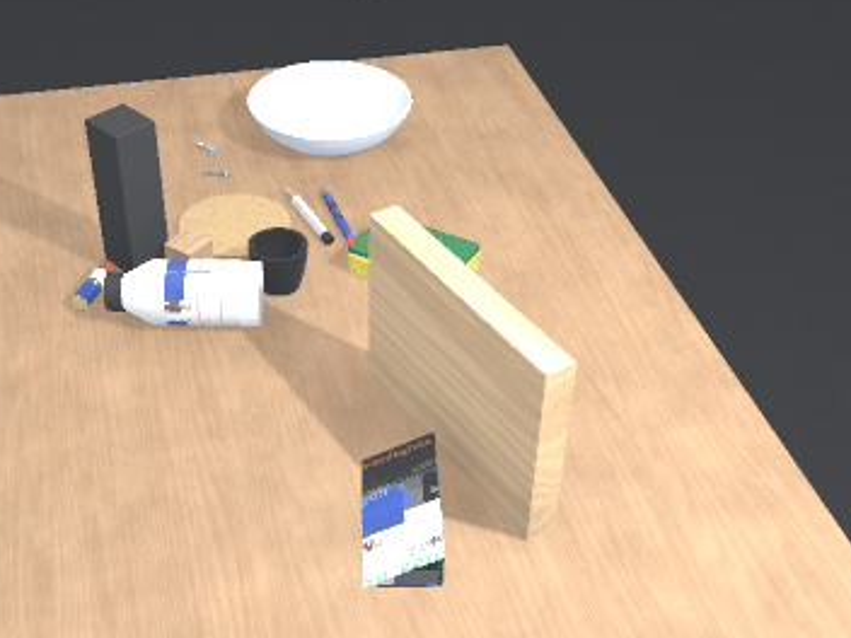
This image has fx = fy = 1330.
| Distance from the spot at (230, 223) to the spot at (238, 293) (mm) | 153 |
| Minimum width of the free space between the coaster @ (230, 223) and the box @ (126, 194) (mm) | 22 |
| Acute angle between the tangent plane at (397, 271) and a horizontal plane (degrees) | 90 |
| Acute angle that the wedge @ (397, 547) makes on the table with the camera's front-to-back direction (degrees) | 4 |
